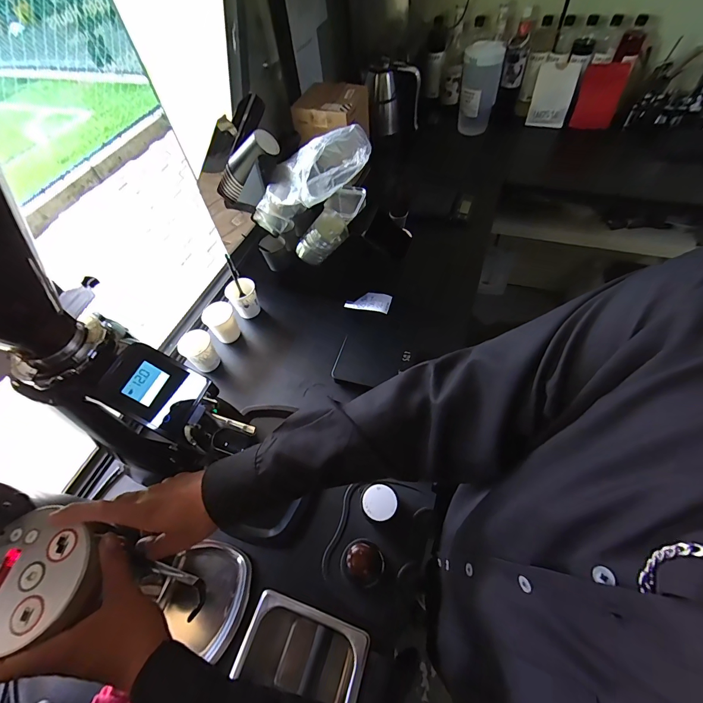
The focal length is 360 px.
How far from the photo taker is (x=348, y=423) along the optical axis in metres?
0.384

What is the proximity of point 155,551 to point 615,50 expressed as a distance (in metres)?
1.815

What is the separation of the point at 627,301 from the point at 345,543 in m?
0.518

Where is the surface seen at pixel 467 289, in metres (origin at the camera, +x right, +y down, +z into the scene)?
(0.677, -0.362, 2.079)

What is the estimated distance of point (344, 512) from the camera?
0.588 meters

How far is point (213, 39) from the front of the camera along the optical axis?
3.739ft

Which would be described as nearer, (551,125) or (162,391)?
(162,391)

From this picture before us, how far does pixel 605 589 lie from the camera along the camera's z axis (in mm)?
204

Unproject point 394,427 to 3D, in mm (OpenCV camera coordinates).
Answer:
(45, 78, 369)

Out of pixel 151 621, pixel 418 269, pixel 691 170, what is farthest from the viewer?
pixel 418 269

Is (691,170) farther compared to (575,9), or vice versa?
(691,170)

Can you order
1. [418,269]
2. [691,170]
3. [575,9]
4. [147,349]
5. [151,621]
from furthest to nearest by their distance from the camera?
[418,269] → [691,170] → [575,9] → [147,349] → [151,621]

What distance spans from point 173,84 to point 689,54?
1736 millimetres

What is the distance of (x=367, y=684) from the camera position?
0.474 metres

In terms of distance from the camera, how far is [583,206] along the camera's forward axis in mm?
1179

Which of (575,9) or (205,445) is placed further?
(575,9)

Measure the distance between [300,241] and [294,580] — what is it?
0.632 meters

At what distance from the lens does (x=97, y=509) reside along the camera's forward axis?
371 mm

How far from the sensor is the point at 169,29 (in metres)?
1.153

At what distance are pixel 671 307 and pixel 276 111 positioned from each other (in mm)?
1291

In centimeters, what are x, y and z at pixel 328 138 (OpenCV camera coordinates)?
(-3.9, -35.8, 60.2)

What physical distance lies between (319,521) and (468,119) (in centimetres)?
138.7

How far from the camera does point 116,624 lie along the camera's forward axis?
34.2cm
